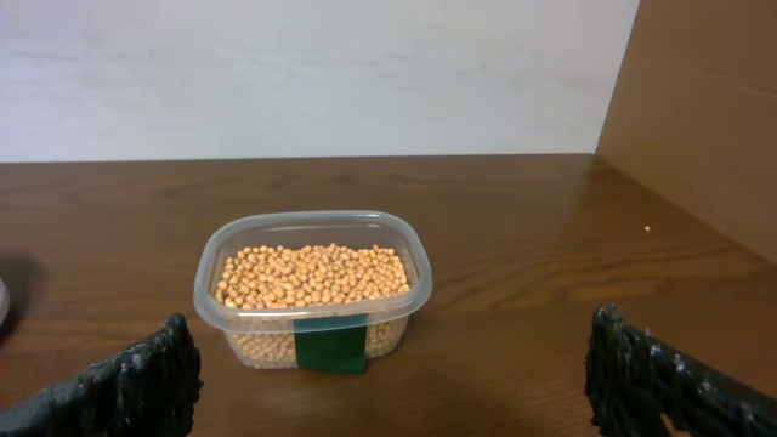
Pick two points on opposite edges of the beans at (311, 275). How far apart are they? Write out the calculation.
Physical span ≈ 12.9 cm
Edges: (222, 278), (406, 272)
Apparent span = sqrt((406 - 222)^2 + (278 - 272)^2) = 184 px
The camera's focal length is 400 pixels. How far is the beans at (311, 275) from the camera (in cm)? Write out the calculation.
Distance from the camera = focal length * physical span / apparent span = 400 * 12.9 / 184 = 28.0 cm
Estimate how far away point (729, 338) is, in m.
0.327
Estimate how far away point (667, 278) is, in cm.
39.3
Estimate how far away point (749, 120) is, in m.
0.455
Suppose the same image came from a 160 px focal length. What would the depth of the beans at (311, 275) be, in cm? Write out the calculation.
Distance from the camera = focal length * physical span / apparent span = 160 * 12.9 / 184 = 11.2 cm
